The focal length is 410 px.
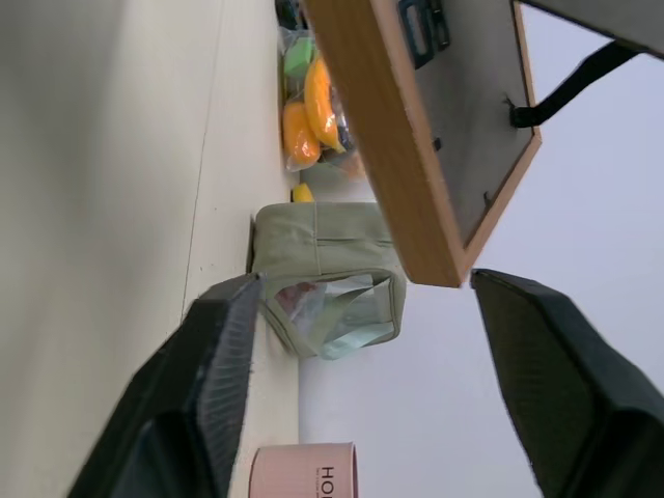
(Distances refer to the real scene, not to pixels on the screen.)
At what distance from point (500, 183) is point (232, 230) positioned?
0.258 meters

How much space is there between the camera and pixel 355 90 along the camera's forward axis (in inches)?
4.88

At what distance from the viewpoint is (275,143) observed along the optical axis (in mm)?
543

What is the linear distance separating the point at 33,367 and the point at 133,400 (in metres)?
0.120

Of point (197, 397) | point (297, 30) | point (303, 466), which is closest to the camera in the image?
point (197, 397)

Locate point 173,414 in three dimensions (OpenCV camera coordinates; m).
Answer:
(-0.022, 0.024, 0.059)

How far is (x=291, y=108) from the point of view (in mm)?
566

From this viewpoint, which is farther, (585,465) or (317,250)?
(317,250)

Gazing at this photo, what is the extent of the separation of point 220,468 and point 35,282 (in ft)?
0.417

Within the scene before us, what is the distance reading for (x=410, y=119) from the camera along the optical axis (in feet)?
0.402

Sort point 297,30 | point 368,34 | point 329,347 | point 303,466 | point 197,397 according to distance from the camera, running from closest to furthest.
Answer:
point 197,397, point 368,34, point 303,466, point 329,347, point 297,30

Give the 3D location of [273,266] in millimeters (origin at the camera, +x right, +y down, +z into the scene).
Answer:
(-53, 17, 408)

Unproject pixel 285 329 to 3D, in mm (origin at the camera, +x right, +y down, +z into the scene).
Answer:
(-47, 92, 469)

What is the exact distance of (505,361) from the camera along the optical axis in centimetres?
8.6

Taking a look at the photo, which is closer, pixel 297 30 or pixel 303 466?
pixel 303 466

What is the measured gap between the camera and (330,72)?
0.124 metres

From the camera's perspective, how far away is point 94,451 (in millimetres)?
58

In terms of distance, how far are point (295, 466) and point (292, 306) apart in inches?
6.22

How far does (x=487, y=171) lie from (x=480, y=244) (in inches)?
1.28

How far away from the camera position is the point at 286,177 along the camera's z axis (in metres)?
0.611

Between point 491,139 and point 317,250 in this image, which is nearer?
point 491,139

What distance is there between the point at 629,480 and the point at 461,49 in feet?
0.467

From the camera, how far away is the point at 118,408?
61 mm
